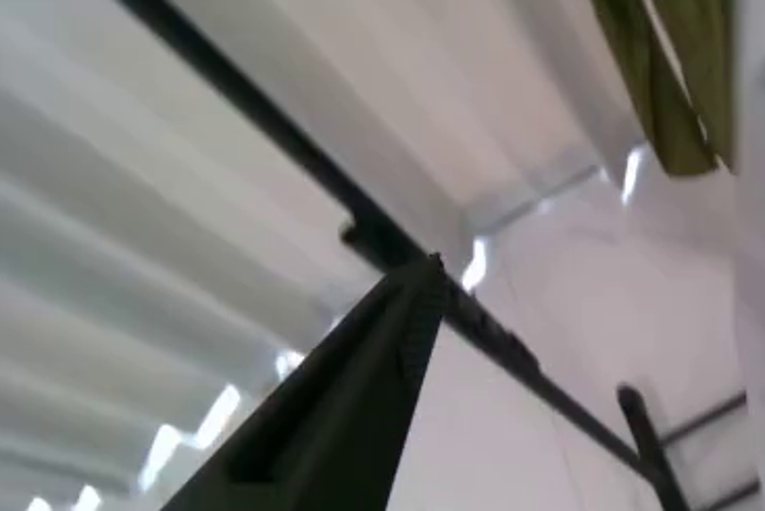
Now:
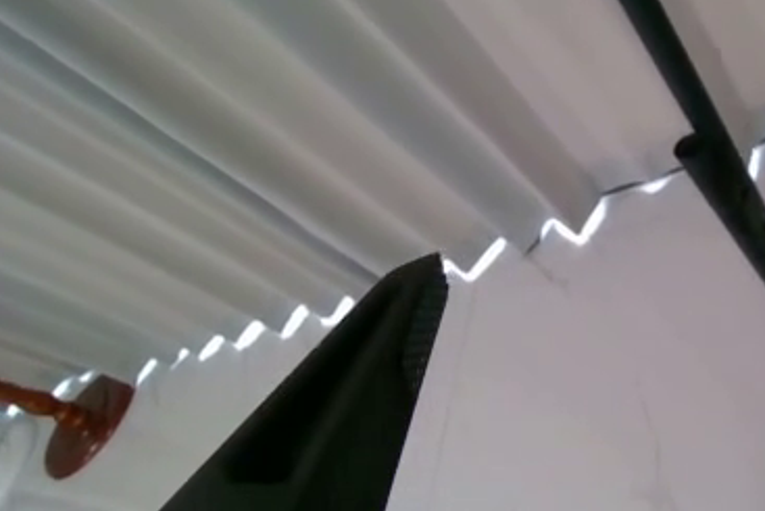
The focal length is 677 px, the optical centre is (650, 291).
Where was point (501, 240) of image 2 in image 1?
[230, 389]
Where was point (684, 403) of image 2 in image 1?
[461, 496]
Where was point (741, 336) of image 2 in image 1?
[501, 415]
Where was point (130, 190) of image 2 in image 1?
out of view
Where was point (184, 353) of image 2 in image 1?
out of view
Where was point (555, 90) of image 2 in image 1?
[255, 222]
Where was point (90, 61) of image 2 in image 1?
out of view
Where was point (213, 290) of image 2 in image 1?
out of view
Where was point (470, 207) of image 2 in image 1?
[182, 362]
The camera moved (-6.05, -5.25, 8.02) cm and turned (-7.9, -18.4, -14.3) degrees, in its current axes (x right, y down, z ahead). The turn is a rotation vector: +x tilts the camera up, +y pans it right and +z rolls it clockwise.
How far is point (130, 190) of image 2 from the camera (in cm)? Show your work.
Match in image 1: out of view, so can't triangulate
Estimated depth ≈ 145.4 cm
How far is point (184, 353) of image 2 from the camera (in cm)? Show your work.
Match in image 1: out of view, so can't triangulate
Estimated depth ≈ 209.5 cm
